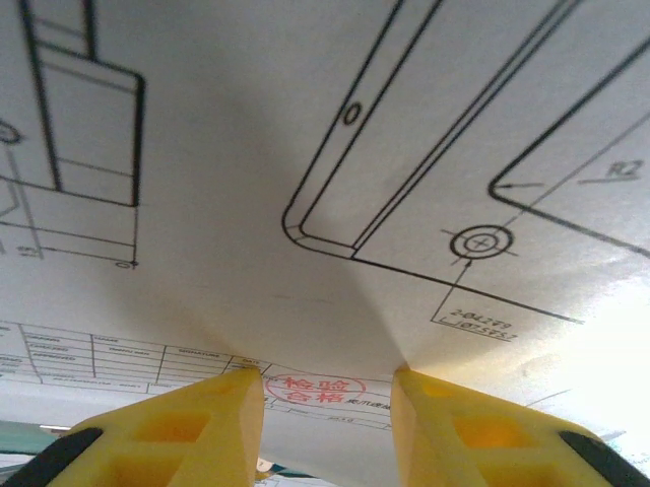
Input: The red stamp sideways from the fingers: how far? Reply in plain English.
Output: 0.4 cm left to line up with the red stamp.
